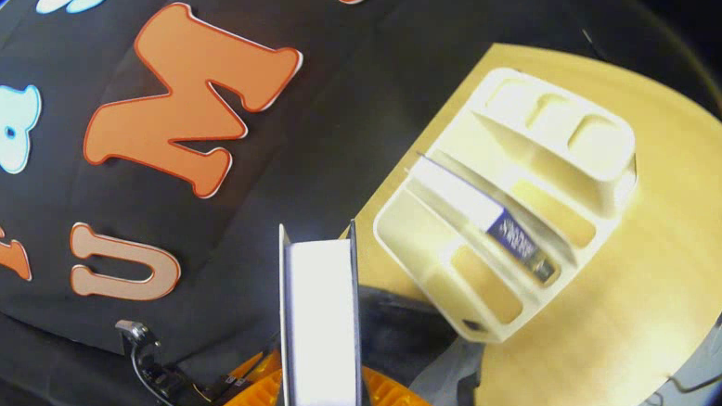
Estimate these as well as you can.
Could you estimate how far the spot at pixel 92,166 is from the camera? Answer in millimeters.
388
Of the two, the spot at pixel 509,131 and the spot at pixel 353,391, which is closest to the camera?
spot at pixel 353,391
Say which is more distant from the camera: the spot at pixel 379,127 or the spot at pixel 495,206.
spot at pixel 379,127
